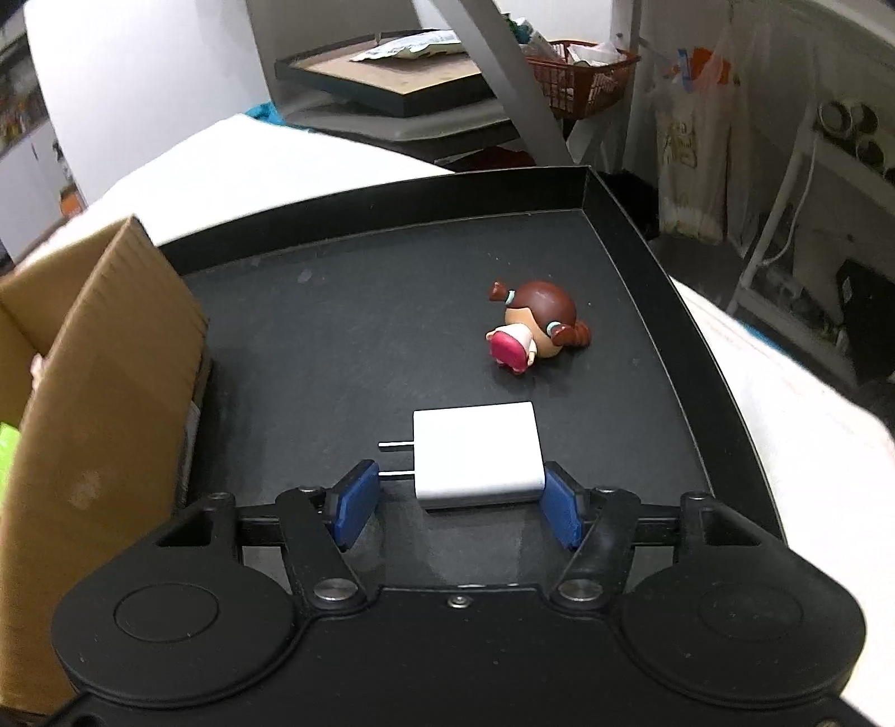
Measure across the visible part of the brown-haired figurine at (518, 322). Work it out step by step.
True size ≈ 4.0 cm
Endpoints: (486, 336), (572, 301)
Size in the image = √((572 - 486)² + (336 - 301)²) = 93 px
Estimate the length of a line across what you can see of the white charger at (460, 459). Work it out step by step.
True size ≈ 3.5 cm
Endpoints: (456, 408), (464, 506)
Size in the image = √((464 - 456)² + (506 - 408)²) = 98 px
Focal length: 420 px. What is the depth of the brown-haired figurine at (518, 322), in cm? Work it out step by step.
Depth = focal length × true size / size in the image = 420 × 4.0 / 93 = 18.1 cm
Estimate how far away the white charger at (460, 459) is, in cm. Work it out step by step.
Depth = focal length × true size / size in the image = 420 × 3.5 / 98 = 15.0 cm
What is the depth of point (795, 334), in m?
0.43
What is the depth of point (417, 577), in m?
0.13
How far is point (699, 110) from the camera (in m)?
0.36
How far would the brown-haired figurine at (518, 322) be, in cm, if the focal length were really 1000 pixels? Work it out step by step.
Depth = focal length × true size / size in the image = 1000 × 4.0 / 93 = 43.0 cm
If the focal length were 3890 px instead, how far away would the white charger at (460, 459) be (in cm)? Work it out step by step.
Depth = focal length × true size / size in the image = 3890 × 3.5 / 98 = 138.9 cm
